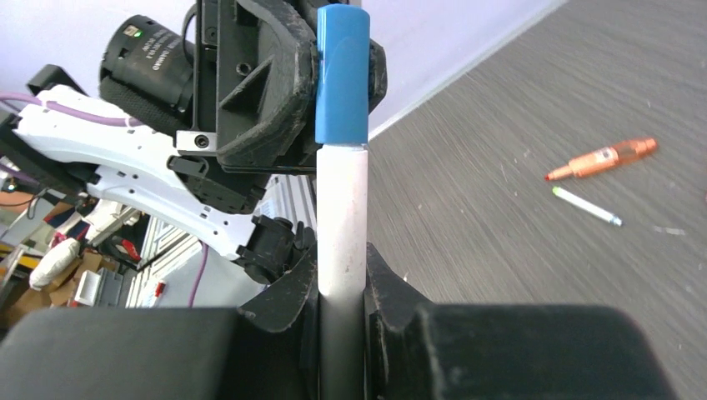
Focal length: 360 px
(1) Judging by depth only, is point (514, 70) nearer to the viewer than point (231, 157)? Reply YES or NO.
Solution: NO
(2) Depth estimate for point (542, 280), please. A rough figure will do. Answer in a sentence.
Solution: It's roughly 40 cm from the lens.
(3) Compute the depth of point (404, 105) in camera coordinates. A rough figure will do. Tell me briefly.
Solution: Somewhere near 78 cm.
(4) Pick the farther one: point (536, 84) or point (184, 42). Tell me briefly.
Solution: point (536, 84)
(5) Estimate the real-world distance between point (422, 266) and point (404, 105). A rough figure will do. Tell me briefly.
Solution: About 42 cm apart.
(6) In this picture, how far from the camera is point (422, 266)? A rough figure will do. Tell me briefly.
Solution: About 50 cm from the camera.
